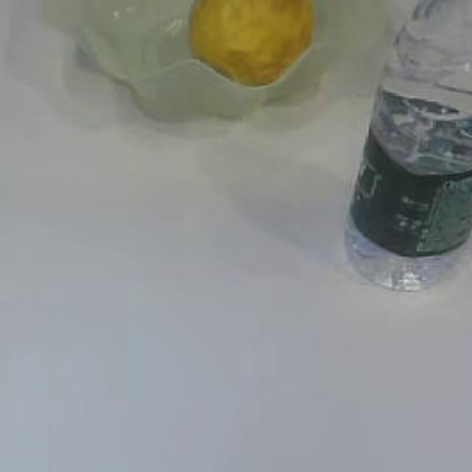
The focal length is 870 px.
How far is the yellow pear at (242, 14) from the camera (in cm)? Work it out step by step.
Physical span: about 6.8 cm
Edge pixels: (193, 14), (312, 14)
Span in pixels = 312 - 193 = 119 px
Depth = focal length * physical span / span in pixels = 870 * 6.8 / 119 = 49.7 cm
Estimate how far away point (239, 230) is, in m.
0.462
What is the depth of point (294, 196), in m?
0.477
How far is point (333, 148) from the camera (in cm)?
50.0
